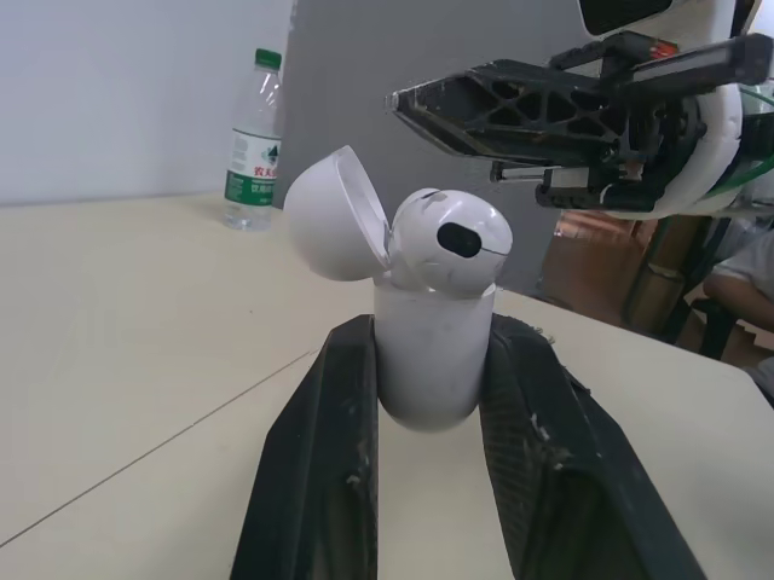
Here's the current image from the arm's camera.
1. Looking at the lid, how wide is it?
16 mm
